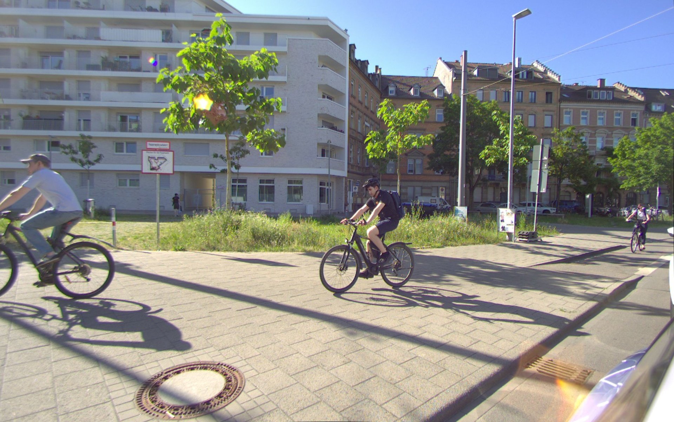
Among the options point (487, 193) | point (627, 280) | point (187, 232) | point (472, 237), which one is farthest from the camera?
point (487, 193)

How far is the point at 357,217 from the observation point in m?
5.50

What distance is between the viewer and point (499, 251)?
33.7 ft

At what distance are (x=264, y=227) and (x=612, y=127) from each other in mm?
60724

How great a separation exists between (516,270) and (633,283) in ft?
7.17

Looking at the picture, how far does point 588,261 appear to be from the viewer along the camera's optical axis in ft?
32.9

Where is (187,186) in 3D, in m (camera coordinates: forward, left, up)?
(36.32, 15.07, 2.04)

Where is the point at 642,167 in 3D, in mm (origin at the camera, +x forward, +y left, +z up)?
(34725, -30906, 3767)

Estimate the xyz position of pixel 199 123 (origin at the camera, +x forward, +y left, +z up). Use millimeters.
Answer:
(9999, 3807, 2303)

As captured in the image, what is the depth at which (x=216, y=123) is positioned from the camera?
9.65 metres

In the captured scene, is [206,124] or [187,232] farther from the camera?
[187,232]

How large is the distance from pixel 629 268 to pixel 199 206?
38.4 meters

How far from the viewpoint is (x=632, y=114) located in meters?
51.2

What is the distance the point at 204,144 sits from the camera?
33951 mm

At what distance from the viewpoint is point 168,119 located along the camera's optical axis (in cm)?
995

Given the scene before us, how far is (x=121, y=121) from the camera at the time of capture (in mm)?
32949

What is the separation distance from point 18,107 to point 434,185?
158 feet

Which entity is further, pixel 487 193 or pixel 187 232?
pixel 487 193

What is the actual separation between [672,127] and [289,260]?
43107 mm

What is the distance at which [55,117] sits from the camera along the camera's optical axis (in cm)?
3406

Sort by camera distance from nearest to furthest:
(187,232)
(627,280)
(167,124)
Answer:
1. (627,280)
2. (187,232)
3. (167,124)

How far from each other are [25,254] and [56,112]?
1518 inches

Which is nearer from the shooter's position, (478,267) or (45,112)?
(478,267)
